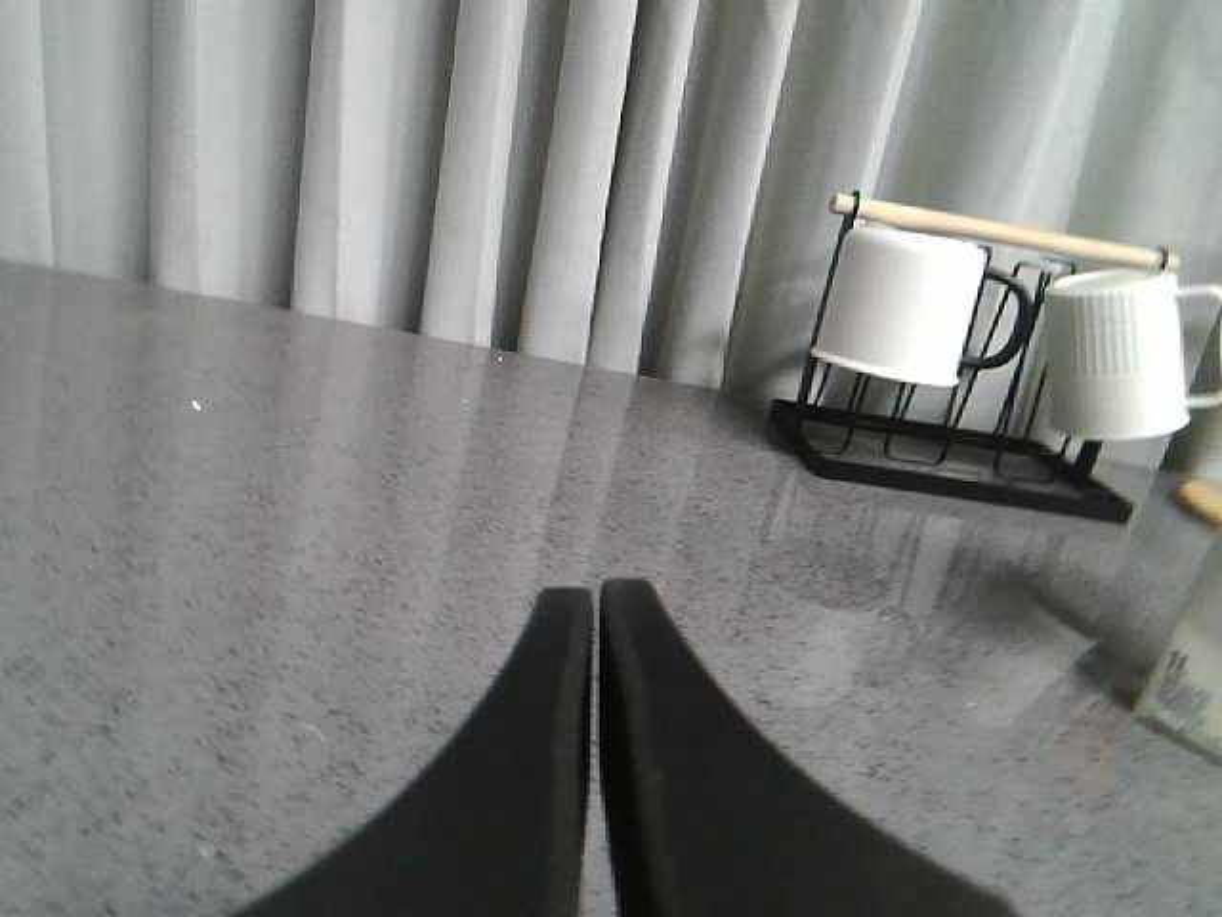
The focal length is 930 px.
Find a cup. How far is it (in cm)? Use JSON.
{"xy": [905, 287], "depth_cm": 57.3}
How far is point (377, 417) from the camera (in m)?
0.574
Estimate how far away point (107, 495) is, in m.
0.418
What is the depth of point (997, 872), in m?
0.297
